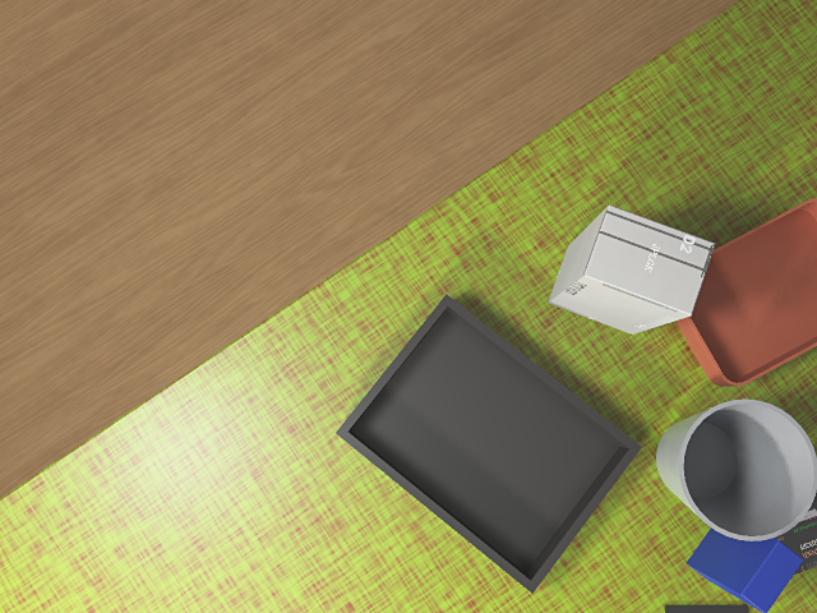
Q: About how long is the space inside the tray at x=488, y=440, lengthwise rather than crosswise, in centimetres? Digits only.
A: 16.7
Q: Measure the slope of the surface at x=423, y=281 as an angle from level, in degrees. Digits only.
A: 0
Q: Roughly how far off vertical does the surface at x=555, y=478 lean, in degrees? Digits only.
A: 90
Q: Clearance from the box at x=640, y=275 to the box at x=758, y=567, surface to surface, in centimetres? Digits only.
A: 15.1
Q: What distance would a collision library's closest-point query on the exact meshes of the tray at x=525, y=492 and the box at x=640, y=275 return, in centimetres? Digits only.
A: 4.8
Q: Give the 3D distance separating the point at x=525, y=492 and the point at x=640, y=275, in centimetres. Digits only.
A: 19.6
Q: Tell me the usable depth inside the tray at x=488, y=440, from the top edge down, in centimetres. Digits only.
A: 2.7
